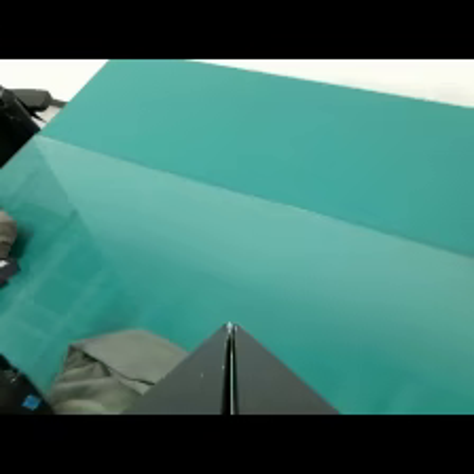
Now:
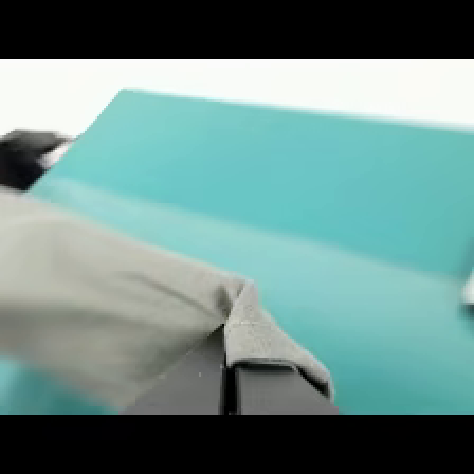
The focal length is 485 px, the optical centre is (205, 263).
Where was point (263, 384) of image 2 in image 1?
on the gripper
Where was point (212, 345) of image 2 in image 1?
on the gripper
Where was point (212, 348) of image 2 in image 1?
on the gripper
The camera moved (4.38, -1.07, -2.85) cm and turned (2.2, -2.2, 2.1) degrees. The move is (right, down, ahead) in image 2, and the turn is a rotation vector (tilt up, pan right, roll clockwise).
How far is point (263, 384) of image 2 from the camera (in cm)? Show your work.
In image 1: it moves with the camera, so can't triangulate
Depth ~ 11.8 cm
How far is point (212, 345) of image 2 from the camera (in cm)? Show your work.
In image 1: it moves with the camera, so can't triangulate
Depth ~ 14.5 cm
